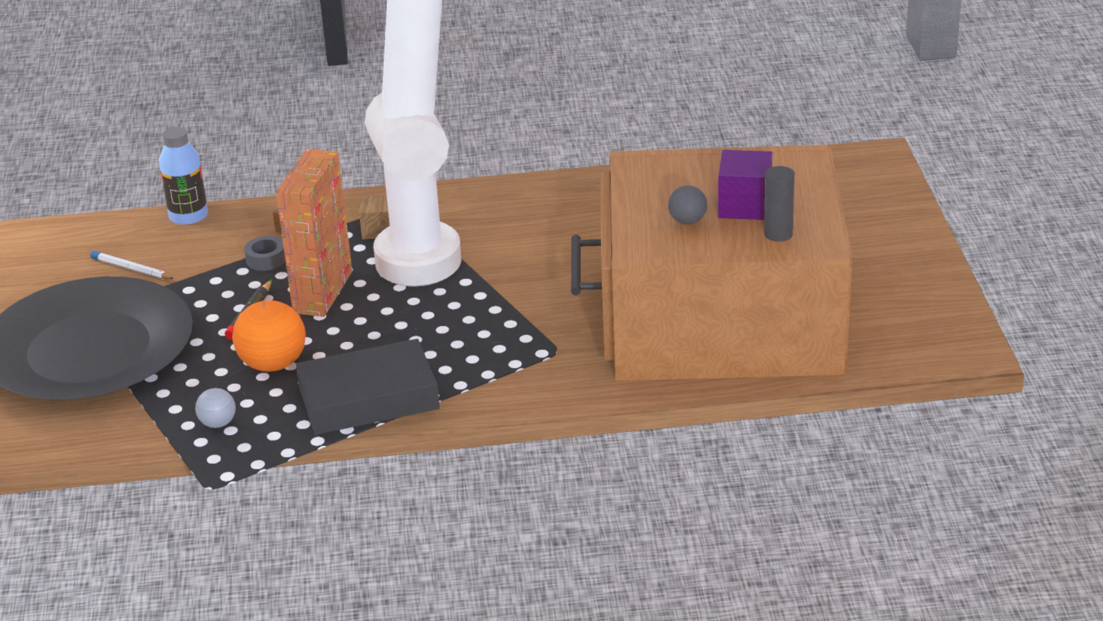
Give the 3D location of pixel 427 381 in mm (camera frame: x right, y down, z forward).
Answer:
(-135, 77, 2220)

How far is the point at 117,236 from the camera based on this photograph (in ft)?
8.409

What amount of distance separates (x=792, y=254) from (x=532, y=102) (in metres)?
2.169

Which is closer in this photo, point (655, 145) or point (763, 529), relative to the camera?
point (763, 529)

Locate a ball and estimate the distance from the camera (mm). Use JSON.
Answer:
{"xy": [687, 205], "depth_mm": 2217}

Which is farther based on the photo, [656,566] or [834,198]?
[656,566]

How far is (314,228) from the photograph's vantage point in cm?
232.6

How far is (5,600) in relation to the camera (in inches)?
121.87

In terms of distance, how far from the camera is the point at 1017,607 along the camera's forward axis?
9.808ft

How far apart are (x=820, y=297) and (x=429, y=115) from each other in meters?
0.497

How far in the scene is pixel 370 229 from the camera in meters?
2.519

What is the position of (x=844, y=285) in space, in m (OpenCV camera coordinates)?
(0.314, -0.027, 2.194)

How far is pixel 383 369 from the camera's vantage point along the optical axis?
7.358ft

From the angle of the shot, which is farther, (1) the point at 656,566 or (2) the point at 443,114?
(2) the point at 443,114

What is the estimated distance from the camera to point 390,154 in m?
2.331

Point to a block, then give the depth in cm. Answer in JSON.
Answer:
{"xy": [743, 184], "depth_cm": 222.3}

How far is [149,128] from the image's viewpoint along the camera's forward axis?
14.037 feet

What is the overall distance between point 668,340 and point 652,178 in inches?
8.05

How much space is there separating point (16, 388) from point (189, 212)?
392mm
